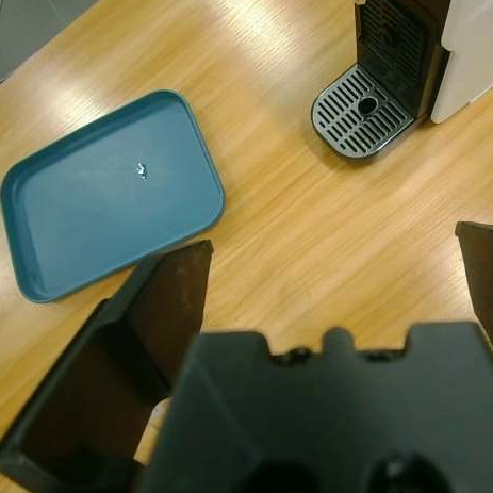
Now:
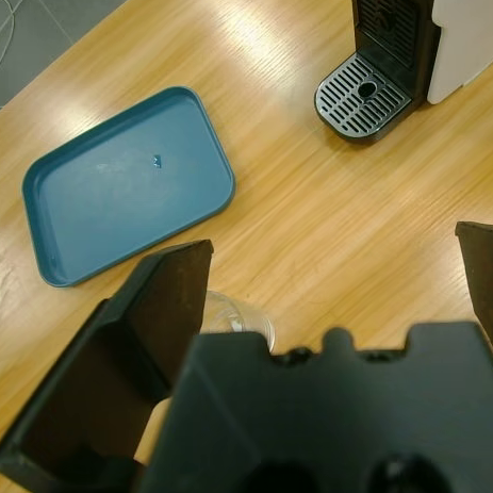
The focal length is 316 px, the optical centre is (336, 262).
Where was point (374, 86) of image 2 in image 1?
[375, 102]
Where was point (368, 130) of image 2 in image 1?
[368, 150]
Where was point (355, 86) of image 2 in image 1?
[354, 101]
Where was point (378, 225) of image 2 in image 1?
[374, 250]
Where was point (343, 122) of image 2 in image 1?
[341, 141]
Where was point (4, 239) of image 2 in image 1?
out of view
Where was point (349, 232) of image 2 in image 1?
[344, 256]
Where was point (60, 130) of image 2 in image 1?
[39, 131]
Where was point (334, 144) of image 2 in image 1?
[331, 161]
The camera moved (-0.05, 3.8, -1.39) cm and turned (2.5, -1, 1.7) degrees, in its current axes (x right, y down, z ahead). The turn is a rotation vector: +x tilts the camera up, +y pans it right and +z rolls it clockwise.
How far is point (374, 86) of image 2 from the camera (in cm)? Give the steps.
In image 1: (375, 102)
Lens distortion: small
Corrected for the turn = (375, 102) rotated by (-2.5, 1, -1.7) degrees = (375, 118)
Disparity in y = 118 - 86 = 32 px
Pixels from centre = 118 - 262 = -144 px
Depth = (focal length × move down - pixels from centre × move ahead) / disparity = (316 × 3.8 - (-144) × (-1.39)) / 32 = (1200.8 - 200.16) / 32 = 1000.64 / 32 = 31.3 cm
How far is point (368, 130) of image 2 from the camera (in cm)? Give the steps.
In image 1: (368, 150)
Lens distortion: small
Corrected for the turn = (368, 150) rotated by (-2.5, 1, -1.7) degrees = (370, 164)
Disparity in y = 164 - 130 = 34 px
Pixels from centre = 164 - 262 = -98 px
Depth = (focal length × move down - pixels from centre × move ahead) / disparity = (316 × 3.8 - (-98) × (-1.39)) / 34 = (1200.8 - 136.22) / 34 = 1064.58 / 34 = 31.3 cm
